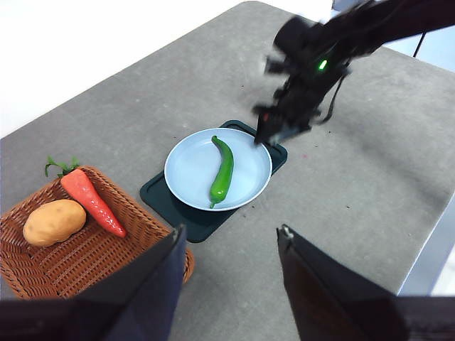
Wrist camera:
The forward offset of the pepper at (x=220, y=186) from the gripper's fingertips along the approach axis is 0.41 m.
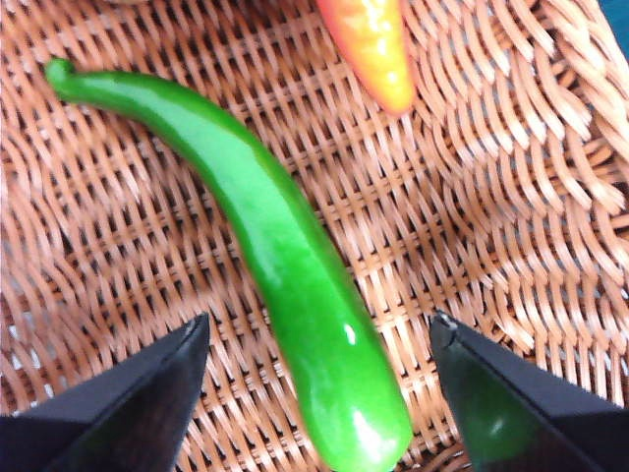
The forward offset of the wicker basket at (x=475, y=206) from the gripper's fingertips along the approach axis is 0.03 m.
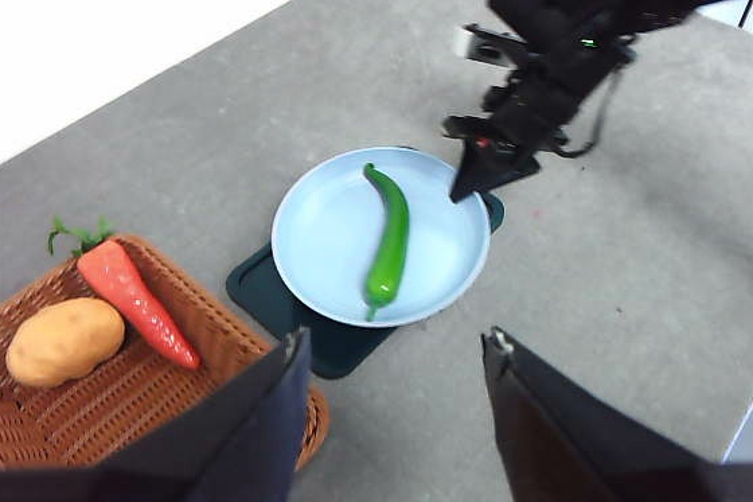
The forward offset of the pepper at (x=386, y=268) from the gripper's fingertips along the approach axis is 0.40 m.
